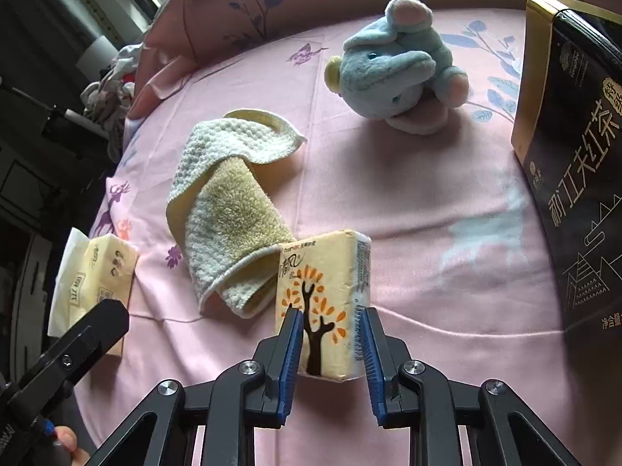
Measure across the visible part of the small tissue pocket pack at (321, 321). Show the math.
Actual size ≈ 6.7 cm
Edges: (319, 379), (325, 233)
Size in pixels = √((325 − 319)² + (379 − 233)²) = 146 px
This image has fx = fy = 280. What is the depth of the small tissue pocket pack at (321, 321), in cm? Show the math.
Depth = focal length × actual size / size in pixels = 280 × 6.7 / 146 = 12.8 cm
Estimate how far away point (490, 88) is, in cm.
18.4
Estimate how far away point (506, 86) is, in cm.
18.0
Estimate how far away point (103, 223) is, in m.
0.291
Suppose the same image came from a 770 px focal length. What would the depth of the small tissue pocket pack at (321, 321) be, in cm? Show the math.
Depth = focal length × actual size / size in pixels = 770 × 6.7 / 146 = 35.3 cm
